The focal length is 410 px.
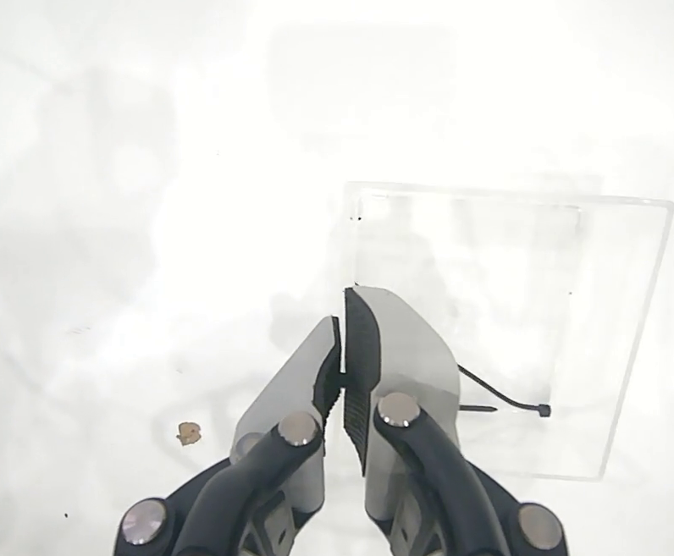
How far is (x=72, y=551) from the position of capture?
0.719 feet

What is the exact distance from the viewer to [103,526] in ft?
0.701

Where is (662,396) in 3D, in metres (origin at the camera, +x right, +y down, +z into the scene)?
(0.140, 0.052, 0.166)

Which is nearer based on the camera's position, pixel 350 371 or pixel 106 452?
pixel 350 371

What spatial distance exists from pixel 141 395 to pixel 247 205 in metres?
0.104

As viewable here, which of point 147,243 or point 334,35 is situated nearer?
point 334,35

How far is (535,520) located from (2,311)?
230 millimetres

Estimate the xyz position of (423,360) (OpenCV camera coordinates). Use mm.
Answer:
(21, 21, 101)

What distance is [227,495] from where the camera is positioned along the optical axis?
7.1cm

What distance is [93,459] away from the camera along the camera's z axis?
0.205 metres

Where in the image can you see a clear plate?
(616, 321)

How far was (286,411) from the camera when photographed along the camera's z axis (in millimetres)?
94

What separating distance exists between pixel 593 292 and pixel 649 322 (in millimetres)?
28

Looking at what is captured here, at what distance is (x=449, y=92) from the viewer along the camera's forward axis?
0.498 ft

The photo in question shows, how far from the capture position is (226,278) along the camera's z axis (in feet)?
0.586

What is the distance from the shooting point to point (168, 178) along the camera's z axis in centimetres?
17.1

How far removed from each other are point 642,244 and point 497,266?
5.8cm

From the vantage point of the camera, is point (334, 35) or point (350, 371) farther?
point (334, 35)
